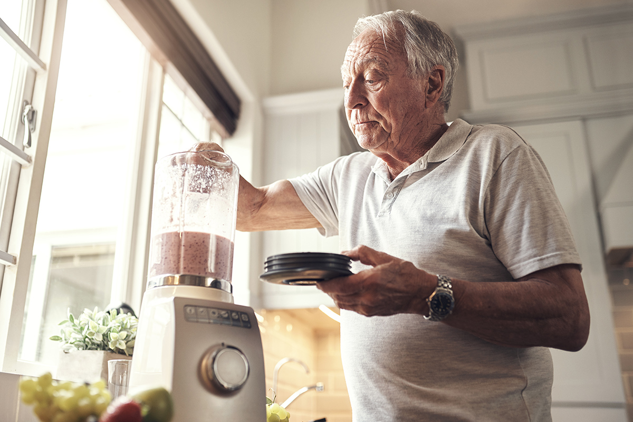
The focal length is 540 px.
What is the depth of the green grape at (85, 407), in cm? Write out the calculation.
Endpoints: (85, 396), (85, 417)
True size ~ 2.0 cm
Size in the image = 417 - 396 = 21 px
Depth = focal length * true size / size in the image = 540 * 2.0 / 21 = 51.4 cm
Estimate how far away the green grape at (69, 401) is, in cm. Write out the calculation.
Endpoints: (68, 390), (68, 411)
True size ~ 2.0 cm
Size in the image = 411 - 390 = 21 px
Depth = focal length * true size / size in the image = 540 * 2.0 / 21 = 51.4 cm
